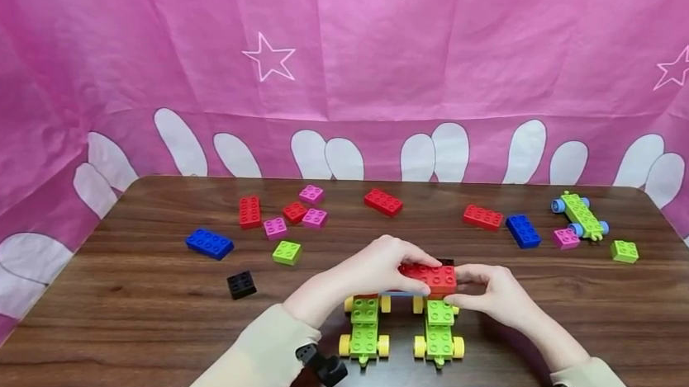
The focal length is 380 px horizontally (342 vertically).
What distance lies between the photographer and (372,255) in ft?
1.382

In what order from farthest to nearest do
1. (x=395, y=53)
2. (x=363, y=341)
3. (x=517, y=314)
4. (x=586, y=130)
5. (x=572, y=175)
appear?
(x=572, y=175) > (x=586, y=130) > (x=395, y=53) > (x=363, y=341) > (x=517, y=314)

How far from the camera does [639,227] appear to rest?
613 mm

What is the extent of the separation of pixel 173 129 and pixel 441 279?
0.524 meters

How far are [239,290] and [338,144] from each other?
30.7cm

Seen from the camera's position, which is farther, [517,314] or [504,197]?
[504,197]

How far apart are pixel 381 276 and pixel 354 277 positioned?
31 mm

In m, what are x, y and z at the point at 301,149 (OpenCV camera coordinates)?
(-0.075, -0.086, 0.698)

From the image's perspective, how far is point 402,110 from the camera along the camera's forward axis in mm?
618

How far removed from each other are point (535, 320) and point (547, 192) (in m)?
0.390

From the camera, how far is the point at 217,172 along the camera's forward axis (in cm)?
76.7

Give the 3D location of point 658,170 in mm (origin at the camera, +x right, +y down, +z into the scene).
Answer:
(584, -47, 632)

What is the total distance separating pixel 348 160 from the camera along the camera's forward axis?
70.4 cm

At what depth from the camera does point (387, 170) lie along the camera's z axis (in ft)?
2.360

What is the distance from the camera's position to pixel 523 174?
69.2 cm

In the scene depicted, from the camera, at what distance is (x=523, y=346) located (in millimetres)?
478

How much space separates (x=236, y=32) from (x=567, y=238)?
1.989ft

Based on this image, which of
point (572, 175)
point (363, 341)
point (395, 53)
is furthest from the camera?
point (572, 175)

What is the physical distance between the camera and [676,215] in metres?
0.614

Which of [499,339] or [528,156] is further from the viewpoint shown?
[528,156]

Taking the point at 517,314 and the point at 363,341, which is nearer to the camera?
the point at 517,314

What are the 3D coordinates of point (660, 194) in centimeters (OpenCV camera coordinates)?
(59.8, 0.3, 64.1)

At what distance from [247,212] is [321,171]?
157 millimetres
